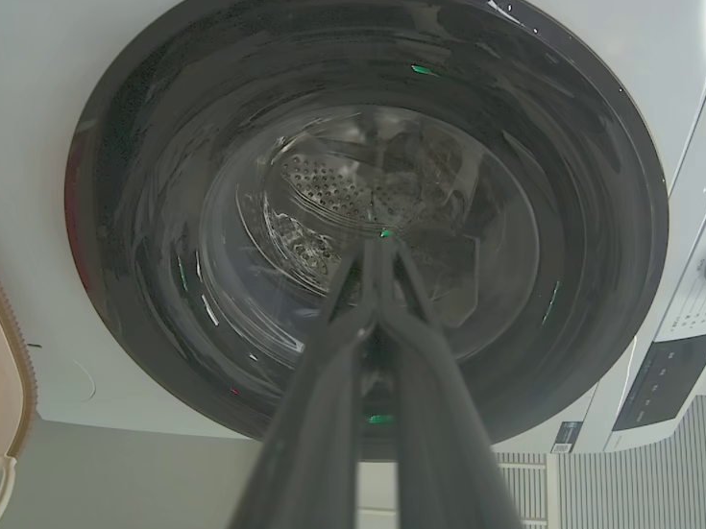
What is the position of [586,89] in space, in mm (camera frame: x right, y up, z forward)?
(156, 117, 297)

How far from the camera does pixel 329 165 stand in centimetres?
42.0

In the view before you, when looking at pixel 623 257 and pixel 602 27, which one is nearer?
pixel 602 27

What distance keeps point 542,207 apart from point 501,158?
2.18 inches

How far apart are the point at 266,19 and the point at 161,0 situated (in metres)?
0.088

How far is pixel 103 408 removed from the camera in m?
0.642

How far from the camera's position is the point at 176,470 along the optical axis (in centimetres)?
104.2

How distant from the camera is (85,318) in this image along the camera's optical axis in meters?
0.537

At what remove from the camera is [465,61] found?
300 millimetres

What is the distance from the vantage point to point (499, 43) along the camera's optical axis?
0.287 m

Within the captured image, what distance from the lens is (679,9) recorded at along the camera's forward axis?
11.33 inches

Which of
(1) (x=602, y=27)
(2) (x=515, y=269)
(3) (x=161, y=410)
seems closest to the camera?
(1) (x=602, y=27)

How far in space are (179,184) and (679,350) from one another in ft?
1.856

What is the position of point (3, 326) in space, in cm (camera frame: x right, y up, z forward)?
(-33.1, -5.9, 46.5)

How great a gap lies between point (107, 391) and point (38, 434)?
182 mm

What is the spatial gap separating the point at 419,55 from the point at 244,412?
1.322 feet

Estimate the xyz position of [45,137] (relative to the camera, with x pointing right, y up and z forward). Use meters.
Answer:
(-0.260, 0.108, 0.403)

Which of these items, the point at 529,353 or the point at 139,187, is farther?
the point at 529,353

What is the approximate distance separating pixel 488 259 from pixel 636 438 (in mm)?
440

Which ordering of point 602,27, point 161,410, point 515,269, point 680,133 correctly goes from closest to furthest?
point 602,27
point 680,133
point 515,269
point 161,410

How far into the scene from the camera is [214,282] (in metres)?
0.467

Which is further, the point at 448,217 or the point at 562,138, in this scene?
the point at 448,217

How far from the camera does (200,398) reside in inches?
20.24
